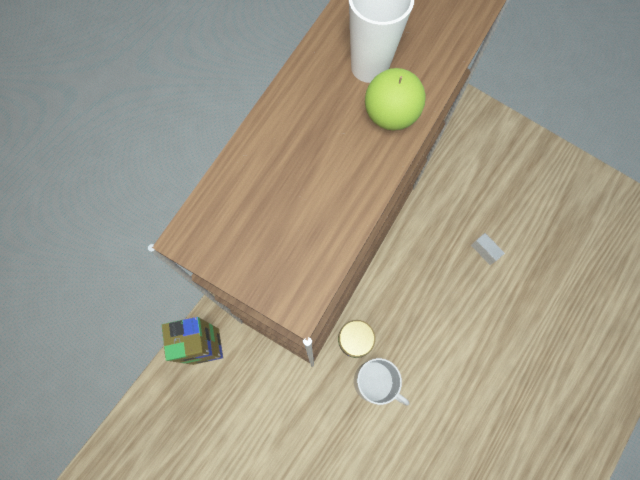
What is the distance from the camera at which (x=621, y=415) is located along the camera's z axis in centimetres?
105.9

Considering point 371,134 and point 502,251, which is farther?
point 502,251

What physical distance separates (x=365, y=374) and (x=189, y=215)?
699 mm

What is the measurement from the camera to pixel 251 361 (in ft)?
3.567

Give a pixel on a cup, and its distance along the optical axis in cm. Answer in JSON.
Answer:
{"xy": [374, 35], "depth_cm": 48.0}

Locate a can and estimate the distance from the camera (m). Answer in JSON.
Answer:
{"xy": [356, 338], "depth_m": 1.070}

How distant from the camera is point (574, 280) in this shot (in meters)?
1.149

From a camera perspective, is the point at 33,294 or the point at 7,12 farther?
the point at 7,12

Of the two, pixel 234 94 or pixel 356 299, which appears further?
pixel 234 94

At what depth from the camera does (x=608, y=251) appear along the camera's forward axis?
3.845 feet

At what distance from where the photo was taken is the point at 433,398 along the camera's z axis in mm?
1066

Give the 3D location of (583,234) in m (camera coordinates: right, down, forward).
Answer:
(0.666, -0.014, 1.185)

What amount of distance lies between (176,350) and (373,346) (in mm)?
434

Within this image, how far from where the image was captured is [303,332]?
0.480 m

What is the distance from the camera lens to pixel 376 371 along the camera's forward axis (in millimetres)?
1079

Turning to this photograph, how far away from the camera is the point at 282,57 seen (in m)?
2.251

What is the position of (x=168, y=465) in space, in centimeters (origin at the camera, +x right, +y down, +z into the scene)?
(-33.0, 49.2, 102.2)

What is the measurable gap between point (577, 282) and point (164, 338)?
0.965m

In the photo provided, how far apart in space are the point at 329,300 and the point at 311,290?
0.071 feet
